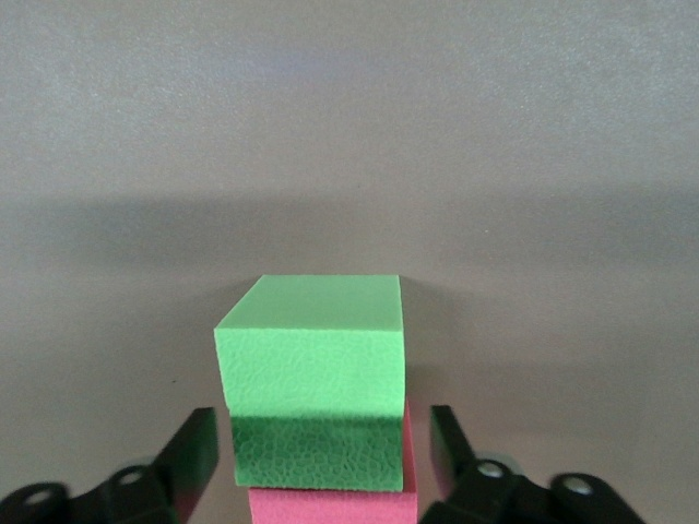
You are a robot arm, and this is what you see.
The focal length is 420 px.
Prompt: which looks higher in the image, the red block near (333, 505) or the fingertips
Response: The fingertips.

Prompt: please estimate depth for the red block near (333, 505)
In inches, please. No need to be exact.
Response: 6 inches.

